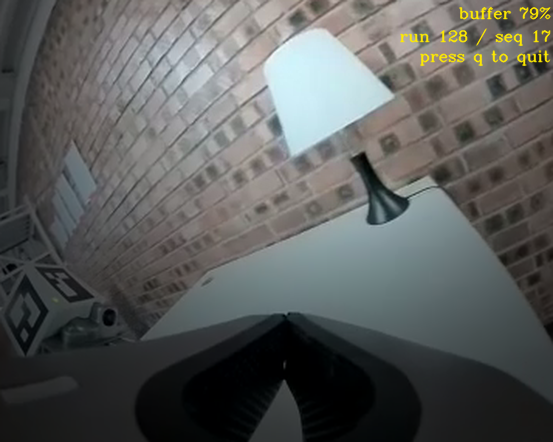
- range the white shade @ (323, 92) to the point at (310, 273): 12.2 inches
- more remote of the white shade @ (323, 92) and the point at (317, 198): the point at (317, 198)
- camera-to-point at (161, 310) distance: 48.6 inches
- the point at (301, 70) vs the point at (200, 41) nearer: the point at (301, 70)
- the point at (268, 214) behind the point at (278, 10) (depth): 10.1 inches
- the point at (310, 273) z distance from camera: 16.7 inches
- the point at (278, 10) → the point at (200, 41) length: 9.5 inches
